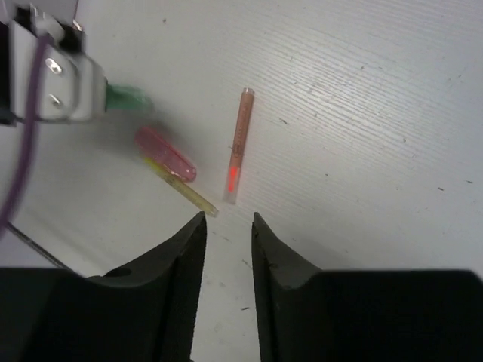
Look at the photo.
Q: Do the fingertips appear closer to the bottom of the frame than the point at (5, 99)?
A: Yes.
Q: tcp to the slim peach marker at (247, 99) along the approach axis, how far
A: 17.4 centimetres.
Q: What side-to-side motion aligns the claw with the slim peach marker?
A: 1.1 centimetres right.
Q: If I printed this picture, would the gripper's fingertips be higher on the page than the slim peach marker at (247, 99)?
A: No.
